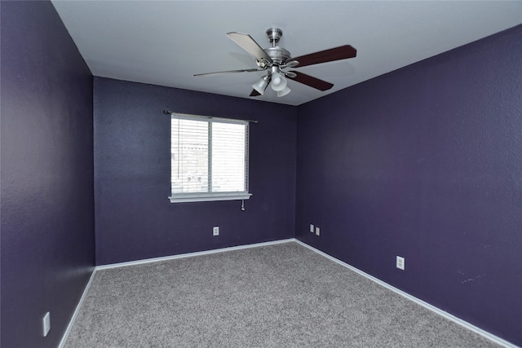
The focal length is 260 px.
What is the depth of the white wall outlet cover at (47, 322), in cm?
151.6
